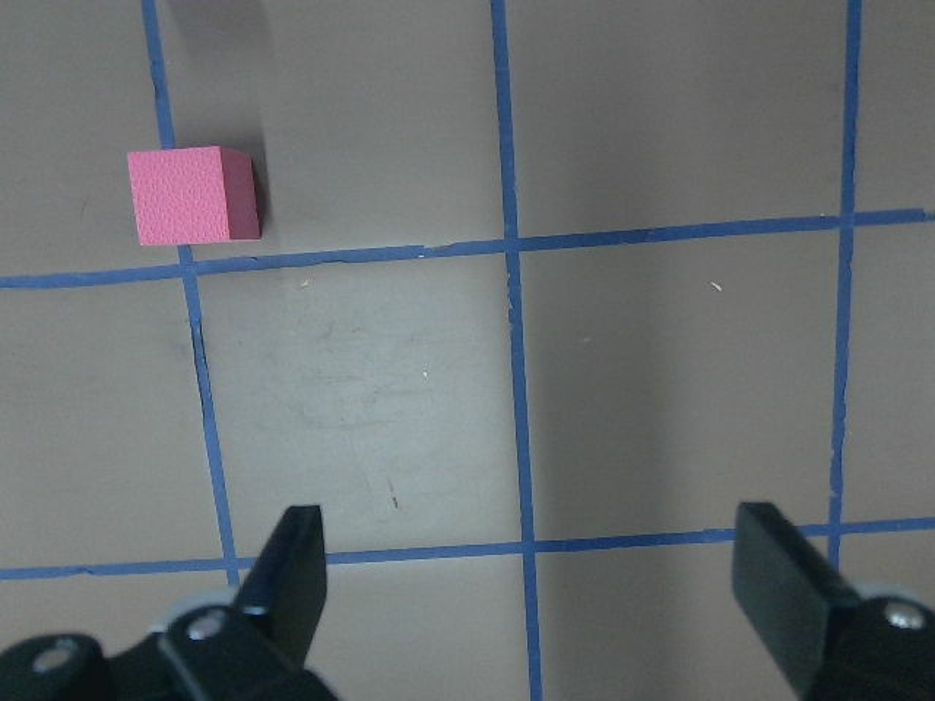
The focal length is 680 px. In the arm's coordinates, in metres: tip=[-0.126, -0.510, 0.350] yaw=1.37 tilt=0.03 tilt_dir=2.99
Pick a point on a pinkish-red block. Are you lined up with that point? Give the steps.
Pinkish-red block: pixel (193, 193)
Spot straight below the gripper: (506, 316)
Gap right in the picture ≈ -0.200 m
Gap up in the picture ≈ 0.090 m
Picture right, in the arm's axes = (cos(yaw), sin(yaw)) = (cos(1.37), sin(1.37)) = (0.199, 0.980)
Picture up, in the arm's axes = (-sin(yaw), cos(yaw)) = (-0.980, 0.199)
Move = gap right · picture right + gap up · picture up = -0.200 · (0.199, 0.980) + 0.090 · (-0.980, 0.199) = (-0.128, -0.178) m
Goal = tip + move = (-0.126, -0.510) + (-0.128, -0.178) = (-0.254, -0.688) m
Length of the move = √((-0.128)² + (-0.178)²) = 0.219 m
Lined up (within 0.02 m)? 0.219 ≥ 0.02, so no
